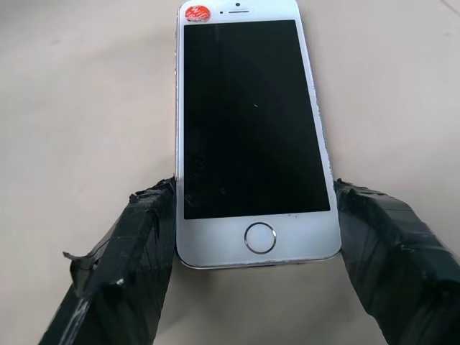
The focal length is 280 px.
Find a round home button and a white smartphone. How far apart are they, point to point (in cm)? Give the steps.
Round home button: at (259, 235), depth: about 9.5 cm
White smartphone: at (256, 197), depth: about 10.0 cm
Gap in the image plane: about 1.2 cm
Depth gap = 10.0 - 9.5 = 0.5 cm
Distance = sqrt(gap in the image plane^2 + depth gap^2) = sqrt(1.2^2 + 0.5^2) = 1.3 cm
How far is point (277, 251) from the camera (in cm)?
9.3
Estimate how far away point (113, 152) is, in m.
0.118
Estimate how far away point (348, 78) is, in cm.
12.8
